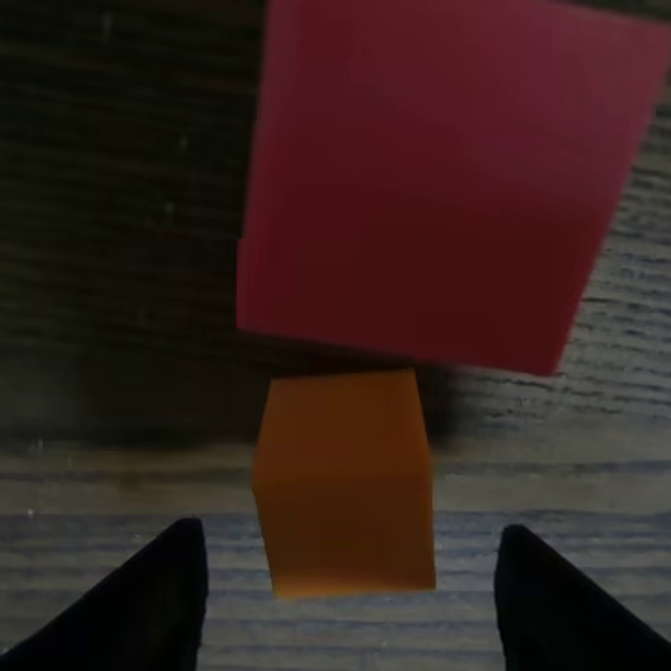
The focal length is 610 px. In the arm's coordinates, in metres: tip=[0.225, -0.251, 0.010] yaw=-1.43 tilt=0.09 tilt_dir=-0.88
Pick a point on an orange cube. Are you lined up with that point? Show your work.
Orange cube: at (345, 479)
Going straight down, the gripper lands at: (344, 560)
Error right in the image ≈ 0.000 m
Error up in the image ≈ 0.019 m
Image right, in the arm's axes = (cos(yaw), sin(yaw)) = (cos(-1.43), sin(-1.43)) = (0.140, -0.990)
Image up, in the arm's axes = (-sin(yaw), cos(yaw)) = (0.990, 0.140)
Move = error right × image right + error up × image up = 0.000 × (0.140, -0.990) + 0.019 × (0.990, 0.140) = (0.019, 0.003) m
Target = tip + move = (0.225, -0.251) + (0.019, 0.003) = (0.244, -0.248) m
Length of the move = √(0.019² + 0.003²) = 0.019 m
Lined up (within 0.02 m)? 0.019 < 0.02, so yes
